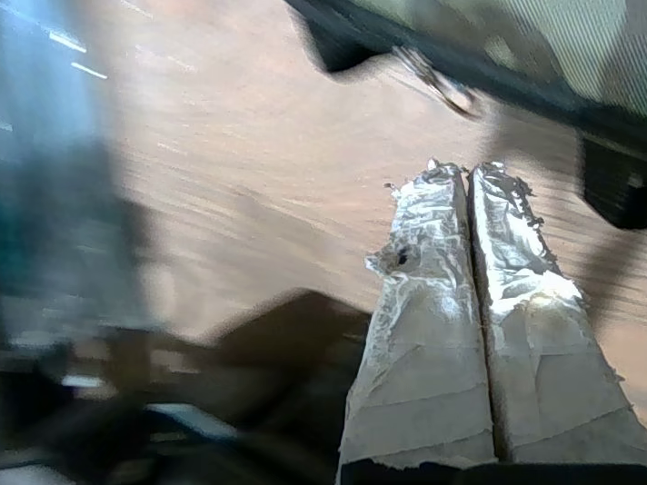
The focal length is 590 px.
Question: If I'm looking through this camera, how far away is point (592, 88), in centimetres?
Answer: 18.2

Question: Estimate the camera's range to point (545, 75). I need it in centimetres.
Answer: 18.9

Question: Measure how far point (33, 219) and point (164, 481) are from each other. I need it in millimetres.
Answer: 396

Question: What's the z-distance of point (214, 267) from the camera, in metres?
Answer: 0.604

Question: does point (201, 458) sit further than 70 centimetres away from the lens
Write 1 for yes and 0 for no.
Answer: 0

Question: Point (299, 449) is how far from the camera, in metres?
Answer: 0.359

